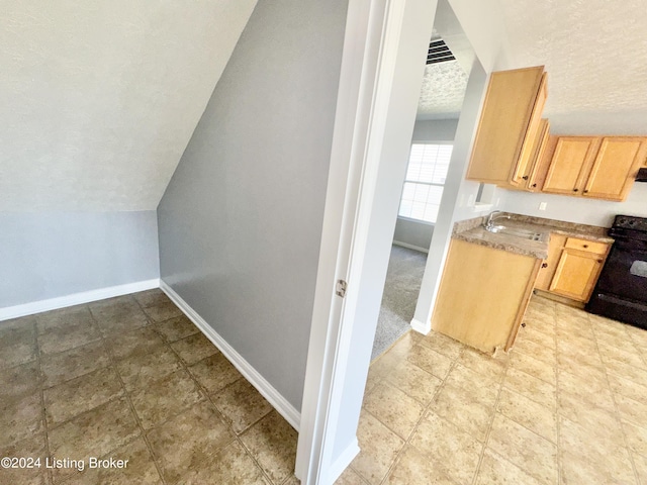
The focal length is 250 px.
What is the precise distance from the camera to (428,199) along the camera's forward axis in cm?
486

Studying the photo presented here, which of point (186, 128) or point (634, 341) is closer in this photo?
point (186, 128)

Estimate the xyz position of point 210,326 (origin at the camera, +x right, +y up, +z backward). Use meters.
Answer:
(-0.87, -0.65, -1.91)

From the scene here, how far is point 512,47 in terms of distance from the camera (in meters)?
2.00

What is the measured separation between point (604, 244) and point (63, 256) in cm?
547

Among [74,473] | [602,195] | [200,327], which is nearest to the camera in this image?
[74,473]

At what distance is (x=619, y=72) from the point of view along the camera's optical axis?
213 centimetres

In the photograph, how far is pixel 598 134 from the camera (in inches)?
121

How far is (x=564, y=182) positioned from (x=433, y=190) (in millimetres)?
1883

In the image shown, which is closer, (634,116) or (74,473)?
(74,473)

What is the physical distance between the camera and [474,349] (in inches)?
83.1

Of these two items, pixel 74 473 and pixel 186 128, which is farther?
pixel 186 128

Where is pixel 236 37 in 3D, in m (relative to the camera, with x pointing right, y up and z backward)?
(-0.46, 1.07, -1.29)

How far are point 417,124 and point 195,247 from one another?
4.72 metres

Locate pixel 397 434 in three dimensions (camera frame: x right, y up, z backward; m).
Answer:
(0.40, -1.05, -1.34)

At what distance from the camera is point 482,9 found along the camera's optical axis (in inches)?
58.8

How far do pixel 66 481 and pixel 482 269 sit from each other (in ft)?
8.77

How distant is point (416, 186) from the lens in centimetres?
501

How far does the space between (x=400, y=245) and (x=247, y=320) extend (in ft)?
13.9

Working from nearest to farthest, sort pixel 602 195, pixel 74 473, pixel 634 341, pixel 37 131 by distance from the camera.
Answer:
1. pixel 74 473
2. pixel 37 131
3. pixel 634 341
4. pixel 602 195

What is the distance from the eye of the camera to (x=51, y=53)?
1059 millimetres

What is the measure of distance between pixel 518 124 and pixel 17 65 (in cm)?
273

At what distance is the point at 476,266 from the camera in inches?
80.0
